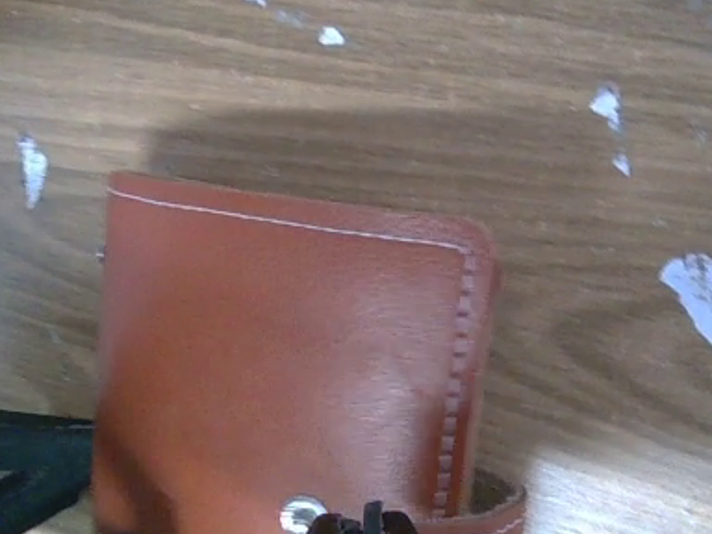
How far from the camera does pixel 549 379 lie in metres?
0.128

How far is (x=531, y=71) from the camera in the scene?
12.3 centimetres

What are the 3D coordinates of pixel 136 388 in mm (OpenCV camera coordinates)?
(-40, 22, 133)

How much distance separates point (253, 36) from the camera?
13.7cm

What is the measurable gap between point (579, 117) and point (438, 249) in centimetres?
3.7

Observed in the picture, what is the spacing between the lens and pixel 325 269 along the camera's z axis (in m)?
0.113

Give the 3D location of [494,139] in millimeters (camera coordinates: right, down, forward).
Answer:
(24, -22, 126)

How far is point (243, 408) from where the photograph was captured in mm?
122

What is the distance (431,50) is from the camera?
12.8 cm

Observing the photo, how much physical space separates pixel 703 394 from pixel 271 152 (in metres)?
0.088

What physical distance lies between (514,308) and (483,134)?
0.101 feet

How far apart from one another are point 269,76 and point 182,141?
2.2cm

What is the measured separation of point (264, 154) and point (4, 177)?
62mm

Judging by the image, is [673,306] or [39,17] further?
[39,17]

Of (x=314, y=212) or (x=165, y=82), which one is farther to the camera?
(x=165, y=82)

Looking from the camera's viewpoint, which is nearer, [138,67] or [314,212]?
[314,212]

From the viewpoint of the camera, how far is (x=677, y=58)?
4.56 inches

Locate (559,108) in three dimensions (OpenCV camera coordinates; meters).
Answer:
(0.034, -0.026, 0.122)

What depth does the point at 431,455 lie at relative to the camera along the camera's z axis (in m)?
0.110

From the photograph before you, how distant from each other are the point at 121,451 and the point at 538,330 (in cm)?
8.1

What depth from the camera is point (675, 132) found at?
0.117 m
